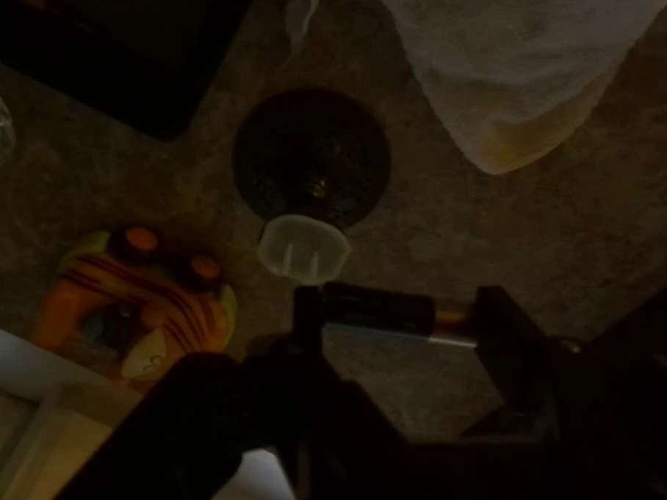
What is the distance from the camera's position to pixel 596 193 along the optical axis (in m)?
0.333

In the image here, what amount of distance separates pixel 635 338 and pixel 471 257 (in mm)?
128

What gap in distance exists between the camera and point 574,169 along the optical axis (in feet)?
1.065

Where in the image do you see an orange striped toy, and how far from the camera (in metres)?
(197, 312), 0.330 metres

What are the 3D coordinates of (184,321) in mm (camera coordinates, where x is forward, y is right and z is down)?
(324, -91, 44)

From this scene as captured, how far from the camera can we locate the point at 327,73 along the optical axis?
0.292 meters

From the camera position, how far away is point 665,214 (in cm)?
34.0

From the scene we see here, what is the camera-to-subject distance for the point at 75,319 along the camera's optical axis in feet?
1.026

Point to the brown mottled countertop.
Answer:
(453, 201)

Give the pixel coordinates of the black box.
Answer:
(153,92)

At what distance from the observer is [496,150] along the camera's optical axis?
12.00 inches

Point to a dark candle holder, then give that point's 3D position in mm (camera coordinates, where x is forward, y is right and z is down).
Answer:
(337, 139), at (304, 2, -62)

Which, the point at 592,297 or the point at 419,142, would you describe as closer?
the point at 419,142

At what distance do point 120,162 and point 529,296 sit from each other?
28.2 centimetres

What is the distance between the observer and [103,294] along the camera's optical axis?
12.35 inches

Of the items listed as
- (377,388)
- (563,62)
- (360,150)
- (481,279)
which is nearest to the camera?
(563,62)

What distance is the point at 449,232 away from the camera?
348 millimetres

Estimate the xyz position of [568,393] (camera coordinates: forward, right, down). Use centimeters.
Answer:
(10.2, 4.3, 2.6)

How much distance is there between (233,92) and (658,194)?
10.12 inches

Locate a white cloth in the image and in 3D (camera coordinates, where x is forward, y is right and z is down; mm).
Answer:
(513, 78), at (281, 91, -88)

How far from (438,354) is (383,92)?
203 mm

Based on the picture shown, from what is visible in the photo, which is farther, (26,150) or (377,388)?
(377,388)

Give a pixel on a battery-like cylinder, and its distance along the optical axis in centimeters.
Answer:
[377,310], 16.4 centimeters
